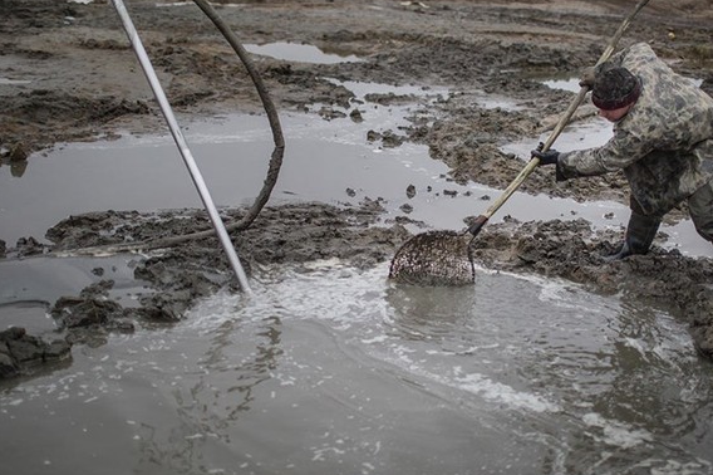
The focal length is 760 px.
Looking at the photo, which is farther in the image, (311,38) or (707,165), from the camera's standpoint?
(311,38)

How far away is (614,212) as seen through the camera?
635 centimetres

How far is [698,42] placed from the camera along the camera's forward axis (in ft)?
47.5

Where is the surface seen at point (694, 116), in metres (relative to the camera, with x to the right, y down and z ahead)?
(1.95, -0.70, 4.36)

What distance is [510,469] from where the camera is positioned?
3296mm

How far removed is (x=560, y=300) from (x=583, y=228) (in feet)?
4.31

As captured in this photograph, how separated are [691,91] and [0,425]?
13.3 ft

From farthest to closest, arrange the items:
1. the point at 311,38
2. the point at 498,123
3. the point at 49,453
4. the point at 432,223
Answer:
the point at 311,38, the point at 498,123, the point at 432,223, the point at 49,453

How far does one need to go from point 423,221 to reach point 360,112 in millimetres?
3192

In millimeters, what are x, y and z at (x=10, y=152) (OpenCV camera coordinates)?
(-3109, -764, 6938)

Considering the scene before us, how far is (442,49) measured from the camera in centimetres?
1203

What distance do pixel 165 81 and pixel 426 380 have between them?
680 cm

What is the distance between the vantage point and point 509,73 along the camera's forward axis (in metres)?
11.3

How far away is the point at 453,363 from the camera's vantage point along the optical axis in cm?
413

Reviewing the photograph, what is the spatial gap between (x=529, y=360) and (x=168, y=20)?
11356 mm

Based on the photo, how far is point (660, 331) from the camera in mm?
4481

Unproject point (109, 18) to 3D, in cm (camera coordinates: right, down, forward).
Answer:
(-437, -388, 1357)

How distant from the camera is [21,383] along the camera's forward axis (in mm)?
3822

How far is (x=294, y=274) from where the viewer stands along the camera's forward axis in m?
5.09

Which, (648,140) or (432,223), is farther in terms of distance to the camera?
(432,223)

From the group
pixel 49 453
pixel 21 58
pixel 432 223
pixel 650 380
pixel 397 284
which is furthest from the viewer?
pixel 21 58

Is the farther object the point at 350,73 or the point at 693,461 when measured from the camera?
the point at 350,73

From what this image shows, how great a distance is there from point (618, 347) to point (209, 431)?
7.58 feet
